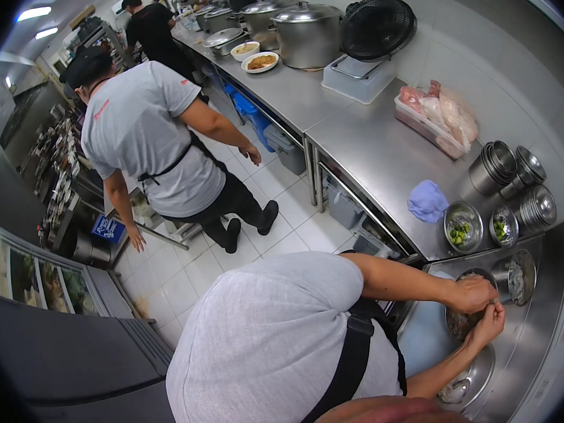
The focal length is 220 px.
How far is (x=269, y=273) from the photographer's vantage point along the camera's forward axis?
0.18 meters

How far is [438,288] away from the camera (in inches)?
12.61

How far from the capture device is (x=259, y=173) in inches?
71.75

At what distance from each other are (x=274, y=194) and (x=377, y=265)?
141.3 centimetres

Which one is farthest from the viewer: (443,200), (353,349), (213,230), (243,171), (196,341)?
(243,171)

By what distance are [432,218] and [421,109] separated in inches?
16.20

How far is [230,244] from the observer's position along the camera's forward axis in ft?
5.26

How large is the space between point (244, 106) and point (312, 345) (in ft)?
5.02

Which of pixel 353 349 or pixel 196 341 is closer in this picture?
pixel 196 341

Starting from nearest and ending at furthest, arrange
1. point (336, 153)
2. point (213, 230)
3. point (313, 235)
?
point (336, 153) < point (213, 230) < point (313, 235)

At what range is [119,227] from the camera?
1.66 m

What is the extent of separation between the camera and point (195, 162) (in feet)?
2.15

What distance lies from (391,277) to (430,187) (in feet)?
1.48

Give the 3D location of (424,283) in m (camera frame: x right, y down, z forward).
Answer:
(0.264, 0.136, 0.326)

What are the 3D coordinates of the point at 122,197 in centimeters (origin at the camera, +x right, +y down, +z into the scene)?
(-68.6, -5.9, 74.4)

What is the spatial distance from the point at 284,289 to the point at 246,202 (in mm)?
1005

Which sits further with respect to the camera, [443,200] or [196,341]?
[443,200]

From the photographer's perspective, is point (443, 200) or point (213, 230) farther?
point (213, 230)

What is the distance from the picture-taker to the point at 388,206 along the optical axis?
0.64 meters

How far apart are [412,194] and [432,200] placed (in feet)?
0.24

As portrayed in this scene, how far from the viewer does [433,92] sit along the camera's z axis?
2.000 ft

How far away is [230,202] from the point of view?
104.5 centimetres

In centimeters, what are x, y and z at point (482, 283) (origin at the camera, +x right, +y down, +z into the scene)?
(41.4, 15.4, 28.4)
